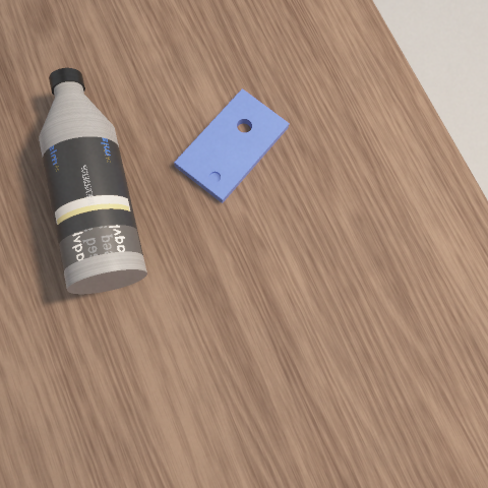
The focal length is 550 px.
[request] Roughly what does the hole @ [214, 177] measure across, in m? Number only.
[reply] 0.01
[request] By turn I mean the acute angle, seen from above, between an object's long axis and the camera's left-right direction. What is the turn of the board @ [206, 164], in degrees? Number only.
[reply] 51
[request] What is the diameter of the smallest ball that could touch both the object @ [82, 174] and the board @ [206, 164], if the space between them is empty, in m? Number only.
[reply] 0.05
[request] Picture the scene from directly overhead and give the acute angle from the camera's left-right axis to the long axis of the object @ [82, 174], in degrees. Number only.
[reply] 75
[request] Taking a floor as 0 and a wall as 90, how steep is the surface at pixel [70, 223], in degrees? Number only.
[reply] 28
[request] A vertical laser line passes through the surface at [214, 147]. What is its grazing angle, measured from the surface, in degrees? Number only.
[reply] 90
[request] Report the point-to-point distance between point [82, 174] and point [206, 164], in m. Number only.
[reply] 0.12
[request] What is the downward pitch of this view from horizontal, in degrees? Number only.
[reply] 74
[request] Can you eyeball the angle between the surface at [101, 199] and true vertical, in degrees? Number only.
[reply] 69
